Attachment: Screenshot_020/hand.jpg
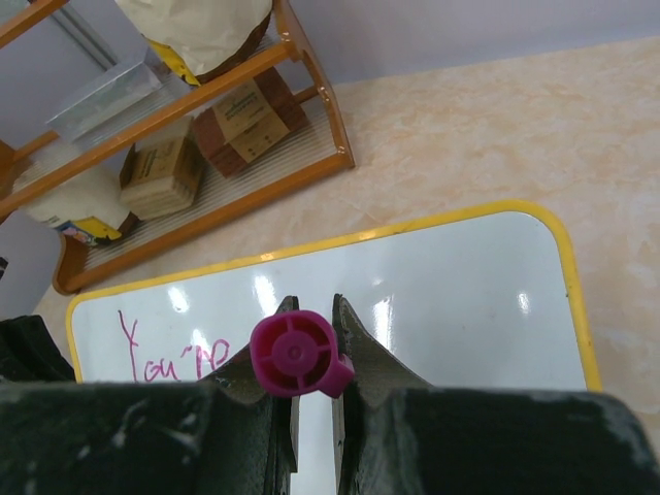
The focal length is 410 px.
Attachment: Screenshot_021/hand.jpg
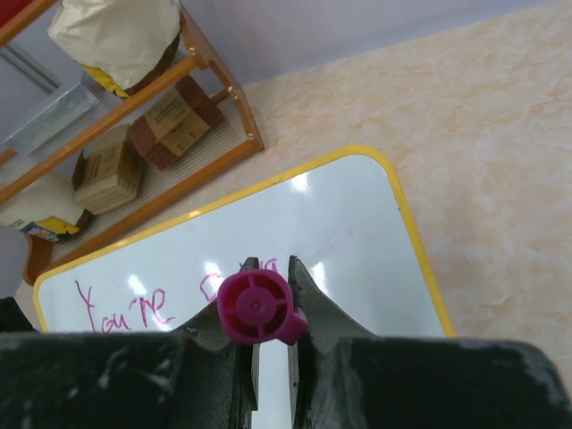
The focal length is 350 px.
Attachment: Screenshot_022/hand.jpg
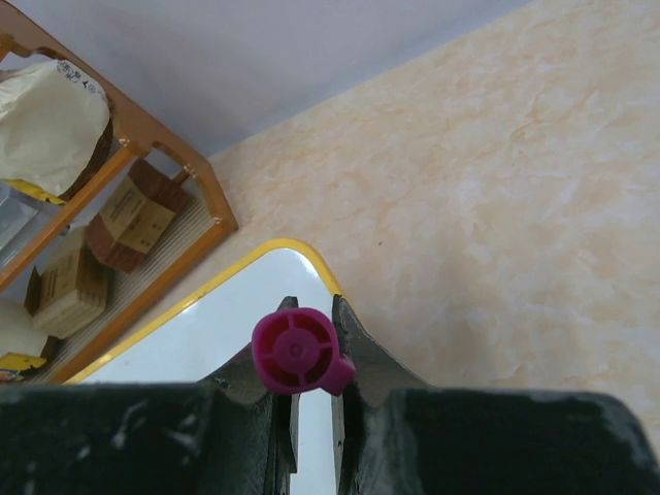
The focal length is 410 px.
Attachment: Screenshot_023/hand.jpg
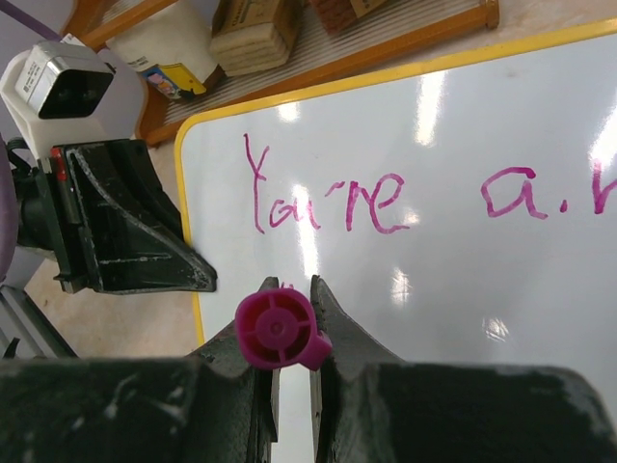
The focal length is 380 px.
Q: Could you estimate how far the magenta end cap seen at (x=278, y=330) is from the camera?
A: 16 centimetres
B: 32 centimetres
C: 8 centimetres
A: C: 8 centimetres
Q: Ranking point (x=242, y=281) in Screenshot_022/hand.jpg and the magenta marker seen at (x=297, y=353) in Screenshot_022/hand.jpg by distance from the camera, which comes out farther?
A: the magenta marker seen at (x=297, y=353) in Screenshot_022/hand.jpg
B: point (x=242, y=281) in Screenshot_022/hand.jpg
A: B: point (x=242, y=281) in Screenshot_022/hand.jpg
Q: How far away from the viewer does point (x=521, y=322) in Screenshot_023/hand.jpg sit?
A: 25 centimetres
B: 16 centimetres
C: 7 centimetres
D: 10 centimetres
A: B: 16 centimetres
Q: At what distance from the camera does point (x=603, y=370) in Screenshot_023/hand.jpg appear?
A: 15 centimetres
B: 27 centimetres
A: A: 15 centimetres
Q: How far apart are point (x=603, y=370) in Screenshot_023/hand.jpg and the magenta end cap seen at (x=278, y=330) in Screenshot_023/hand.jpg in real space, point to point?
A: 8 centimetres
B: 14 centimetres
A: B: 14 centimetres
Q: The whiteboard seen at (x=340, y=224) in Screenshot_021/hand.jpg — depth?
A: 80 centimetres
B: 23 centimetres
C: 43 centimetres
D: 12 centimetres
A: B: 23 centimetres
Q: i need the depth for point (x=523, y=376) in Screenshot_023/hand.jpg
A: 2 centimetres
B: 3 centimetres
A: B: 3 centimetres
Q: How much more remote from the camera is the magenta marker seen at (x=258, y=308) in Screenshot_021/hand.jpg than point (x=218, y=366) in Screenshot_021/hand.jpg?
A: 3 centimetres.
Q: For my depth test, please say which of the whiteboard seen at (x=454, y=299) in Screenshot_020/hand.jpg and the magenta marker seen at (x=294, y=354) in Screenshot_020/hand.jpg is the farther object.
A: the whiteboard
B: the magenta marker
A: A: the whiteboard
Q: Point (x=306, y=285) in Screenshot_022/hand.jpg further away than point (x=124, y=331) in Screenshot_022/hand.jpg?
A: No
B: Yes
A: A: No
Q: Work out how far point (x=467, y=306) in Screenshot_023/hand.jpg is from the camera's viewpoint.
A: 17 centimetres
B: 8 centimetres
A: A: 17 centimetres
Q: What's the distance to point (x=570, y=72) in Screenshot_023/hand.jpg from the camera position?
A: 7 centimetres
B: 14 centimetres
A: B: 14 centimetres
